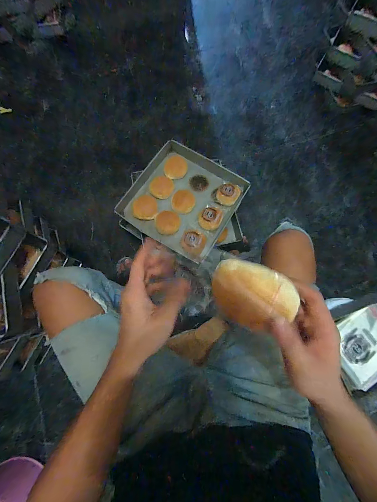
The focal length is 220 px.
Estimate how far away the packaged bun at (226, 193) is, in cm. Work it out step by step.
Edge pixels: (215, 194), (240, 194)
Real span ≈ 10.6 cm
Span in pixels = 240 − 215 = 25 px
Distance from the camera = focal length × real span ÷ span in pixels = 220 × 10.6 ÷ 25 = 93.3 cm
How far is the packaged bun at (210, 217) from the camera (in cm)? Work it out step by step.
Edge pixels: (198, 218), (222, 218)
Real span ≈ 9.9 cm
Span in pixels = 222 − 198 = 24 px
Distance from the camera = focal length × real span ÷ span in pixels = 220 × 9.9 ÷ 24 = 90.8 cm
